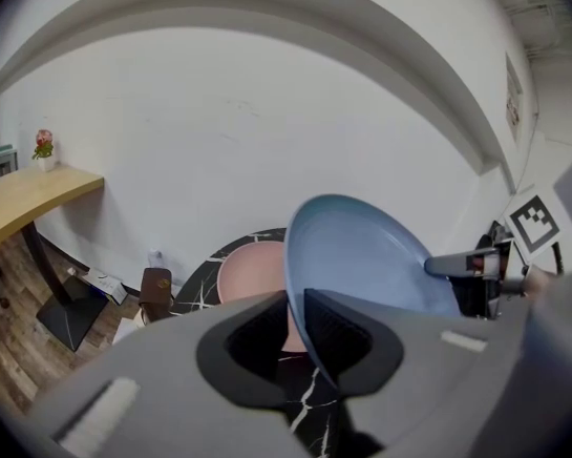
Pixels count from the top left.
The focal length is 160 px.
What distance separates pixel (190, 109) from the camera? 368 mm
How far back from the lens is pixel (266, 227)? 577 mm
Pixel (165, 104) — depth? 344 mm
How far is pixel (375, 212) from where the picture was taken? 214 mm
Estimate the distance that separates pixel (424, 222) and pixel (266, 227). 807 mm
